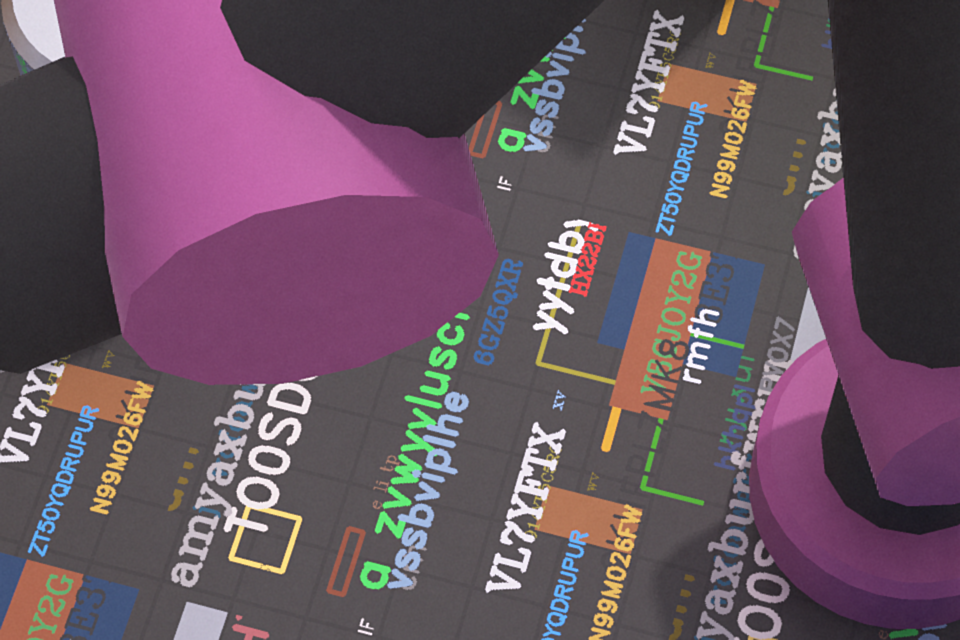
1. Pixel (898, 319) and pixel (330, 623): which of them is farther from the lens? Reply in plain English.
Pixel (330, 623) is the more distant one.
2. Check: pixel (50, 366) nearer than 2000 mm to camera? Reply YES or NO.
YES
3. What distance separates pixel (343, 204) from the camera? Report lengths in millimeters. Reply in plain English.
The depth is 449 mm.
